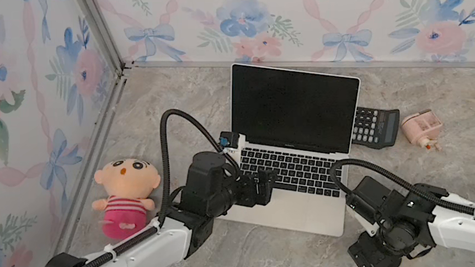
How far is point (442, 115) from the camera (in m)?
1.118
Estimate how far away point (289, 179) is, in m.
0.977
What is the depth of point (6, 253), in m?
0.782
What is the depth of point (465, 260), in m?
0.871
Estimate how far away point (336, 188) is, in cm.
96.2
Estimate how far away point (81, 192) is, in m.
0.994
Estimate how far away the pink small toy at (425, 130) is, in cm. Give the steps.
Edges: (410, 115), (440, 144)
Actual size ≈ 11.0 cm
Size in the image = √((440 − 410)² + (144 − 115)²) = 42 px
Focal length ≈ 410 px
Depth = focal length × actual size ÷ size in the image = 410 × 11.0 ÷ 42 = 107.4 cm
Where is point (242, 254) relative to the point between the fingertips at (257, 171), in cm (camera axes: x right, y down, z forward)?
-3.2, 17.3, -1.6
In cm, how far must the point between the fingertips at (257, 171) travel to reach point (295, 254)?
19.2
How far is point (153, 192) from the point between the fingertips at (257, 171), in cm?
24.6
